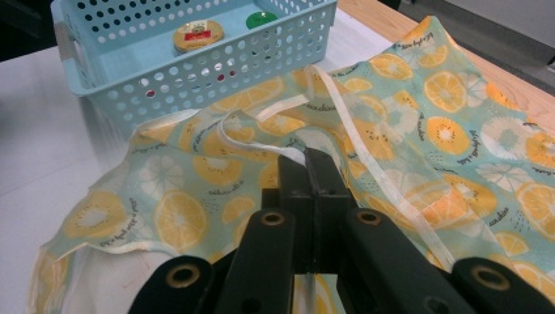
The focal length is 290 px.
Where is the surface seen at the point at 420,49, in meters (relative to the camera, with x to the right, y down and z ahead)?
(0.168, -0.125, 0.330)

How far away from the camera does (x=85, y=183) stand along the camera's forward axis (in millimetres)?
288

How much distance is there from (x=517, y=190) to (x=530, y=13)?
4.832ft

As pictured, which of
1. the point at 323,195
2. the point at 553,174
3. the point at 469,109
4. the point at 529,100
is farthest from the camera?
the point at 529,100

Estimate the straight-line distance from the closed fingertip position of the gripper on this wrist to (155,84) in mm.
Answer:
218

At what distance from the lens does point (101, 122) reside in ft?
1.10

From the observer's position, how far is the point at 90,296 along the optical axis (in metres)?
0.23

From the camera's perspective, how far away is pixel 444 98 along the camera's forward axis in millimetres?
311

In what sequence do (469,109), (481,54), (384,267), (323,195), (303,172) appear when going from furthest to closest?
1. (481,54)
2. (469,109)
3. (303,172)
4. (323,195)
5. (384,267)

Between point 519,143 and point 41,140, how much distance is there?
512 mm

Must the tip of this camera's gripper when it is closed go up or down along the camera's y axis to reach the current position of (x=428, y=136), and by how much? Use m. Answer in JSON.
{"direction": "up", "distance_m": 0.027}

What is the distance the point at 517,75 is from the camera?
1.25m

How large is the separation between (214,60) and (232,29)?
6.89 inches

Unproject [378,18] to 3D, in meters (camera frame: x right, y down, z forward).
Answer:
(0.168, -0.226, 0.465)

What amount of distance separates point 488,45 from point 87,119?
1.73 m

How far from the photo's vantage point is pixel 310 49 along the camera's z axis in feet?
1.15

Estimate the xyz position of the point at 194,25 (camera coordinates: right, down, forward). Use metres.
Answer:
(-0.116, -0.184, 0.397)

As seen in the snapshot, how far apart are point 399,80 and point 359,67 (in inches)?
1.88

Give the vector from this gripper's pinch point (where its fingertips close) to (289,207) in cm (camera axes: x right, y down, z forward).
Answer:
(-0.5, 0.8, -3.1)

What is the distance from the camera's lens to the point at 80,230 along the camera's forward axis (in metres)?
0.23

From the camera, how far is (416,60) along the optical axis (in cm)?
32.9

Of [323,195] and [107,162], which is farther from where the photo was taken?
[107,162]

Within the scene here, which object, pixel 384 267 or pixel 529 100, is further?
pixel 529 100

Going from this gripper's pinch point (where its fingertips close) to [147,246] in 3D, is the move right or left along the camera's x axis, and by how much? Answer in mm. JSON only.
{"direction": "left", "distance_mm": 115}

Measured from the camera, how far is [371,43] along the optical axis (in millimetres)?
397

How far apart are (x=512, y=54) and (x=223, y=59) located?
1.60m
